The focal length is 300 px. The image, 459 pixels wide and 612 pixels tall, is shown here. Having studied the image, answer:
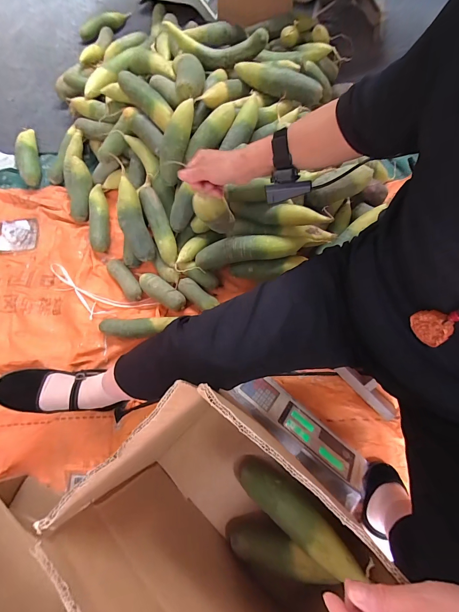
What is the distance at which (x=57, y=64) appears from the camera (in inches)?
45.51

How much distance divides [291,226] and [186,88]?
425 millimetres

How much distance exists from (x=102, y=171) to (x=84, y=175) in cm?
5.3

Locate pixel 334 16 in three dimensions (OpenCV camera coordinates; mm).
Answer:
(377, -1031, 1040)

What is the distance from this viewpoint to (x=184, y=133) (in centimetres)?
73.2

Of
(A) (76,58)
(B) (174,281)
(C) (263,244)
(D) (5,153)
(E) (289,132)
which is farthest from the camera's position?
(A) (76,58)

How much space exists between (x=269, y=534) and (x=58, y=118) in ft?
4.56

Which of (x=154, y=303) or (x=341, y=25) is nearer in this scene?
(x=154, y=303)

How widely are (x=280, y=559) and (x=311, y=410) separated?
0.31m

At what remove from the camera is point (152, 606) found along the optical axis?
32.5 cm

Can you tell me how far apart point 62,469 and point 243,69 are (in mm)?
1088

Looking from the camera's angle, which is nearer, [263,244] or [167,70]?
[263,244]

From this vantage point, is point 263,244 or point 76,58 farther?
point 76,58

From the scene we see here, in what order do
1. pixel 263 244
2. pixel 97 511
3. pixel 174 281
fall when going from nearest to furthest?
pixel 97 511
pixel 263 244
pixel 174 281

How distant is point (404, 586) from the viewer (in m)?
0.23

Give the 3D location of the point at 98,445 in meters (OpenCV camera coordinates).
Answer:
(-0.304, 0.328, 0.730)

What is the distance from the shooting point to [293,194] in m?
0.45

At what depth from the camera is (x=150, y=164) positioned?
0.83m

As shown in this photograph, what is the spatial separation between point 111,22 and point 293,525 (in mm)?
1662

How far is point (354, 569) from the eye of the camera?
0.41m

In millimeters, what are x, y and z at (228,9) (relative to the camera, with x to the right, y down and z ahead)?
(1, -855, 859)

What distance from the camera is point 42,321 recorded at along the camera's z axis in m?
0.83

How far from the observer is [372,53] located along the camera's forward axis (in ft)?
3.73
